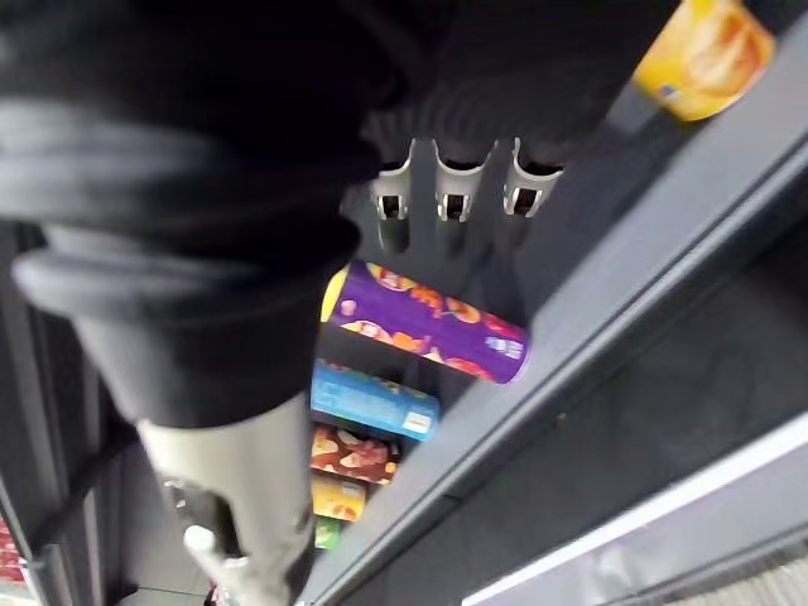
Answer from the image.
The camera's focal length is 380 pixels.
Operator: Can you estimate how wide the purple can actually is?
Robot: Approx. 6.0 centimetres.
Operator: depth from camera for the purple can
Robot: Approx. 33.7 centimetres.
